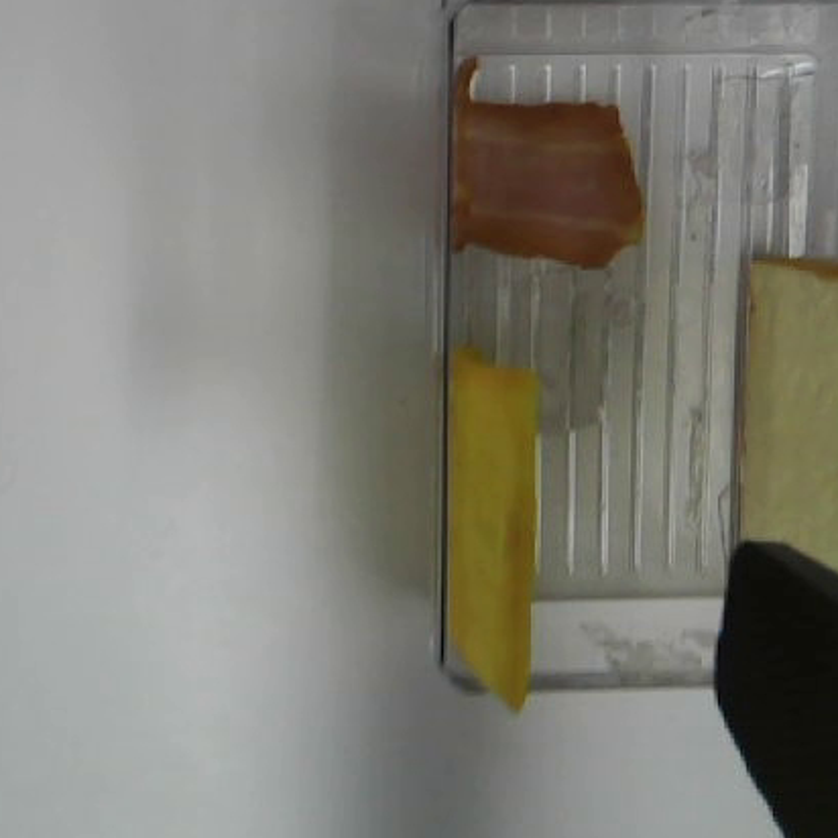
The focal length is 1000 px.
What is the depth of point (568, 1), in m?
0.320
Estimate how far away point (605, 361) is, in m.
0.327
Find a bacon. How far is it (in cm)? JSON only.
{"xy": [546, 188], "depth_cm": 32.0}
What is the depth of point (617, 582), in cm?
33.2
